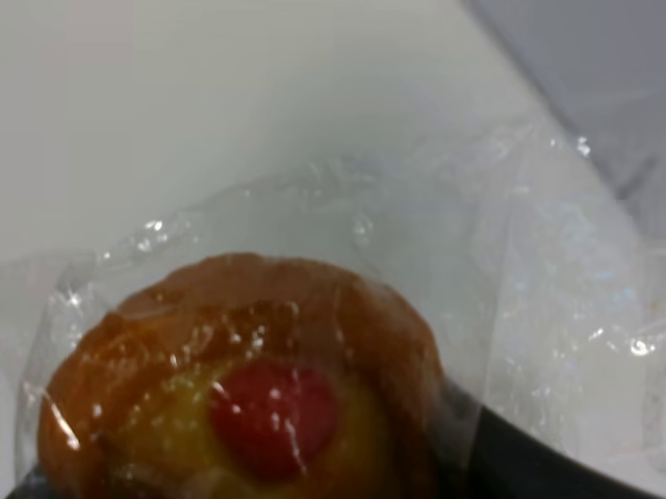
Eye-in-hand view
I need the actual distance from point (67,95) to point (101,47), not the on-screen one. In inches, please.
Answer:
1.8
I need the actual distance from point (108,52) to point (390,29), not the on-screen one. In inches, please.
Answer:
8.1
I need the actual distance from point (25,188) to point (75,17), not the on-screen one. In inches, please.
Answer:
5.6
